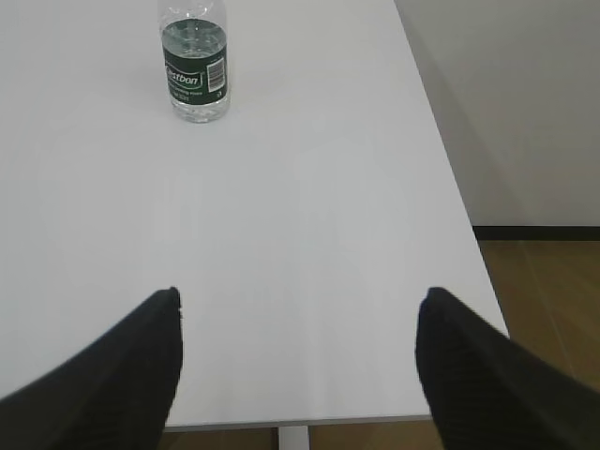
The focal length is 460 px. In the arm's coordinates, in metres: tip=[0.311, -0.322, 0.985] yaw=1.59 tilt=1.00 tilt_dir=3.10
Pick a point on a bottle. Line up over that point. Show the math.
Bottle: pixel (194, 61)
Going straight down, the gripper lands at: (262, 422)
Gap right in the picture ≈ -0.067 m
Gap up in the picture ≈ 0.274 m
Picture right, in the arm's axes = (cos(yaw), sin(yaw)) = (cos(1.59), sin(1.59)) = (-0.019, 1.000)
Picture up, in the arm's axes = (-sin(yaw), cos(yaw)) = (-1.000, -0.019)
Move = gap right × picture right + gap up × picture up = -0.067 × (-0.019, 1.000) + 0.274 × (-1.000, -0.019) = (-0.273, -0.072) m
Goal = tip + move = (0.311, -0.322) + (-0.273, -0.072) = (0.038, -0.394) m
Length of the move = √((-0.273)² + (-0.072)²) = 0.282 m
Lined up before the move (within 0.02 m)? 0.282 ≥ 0.02, so no
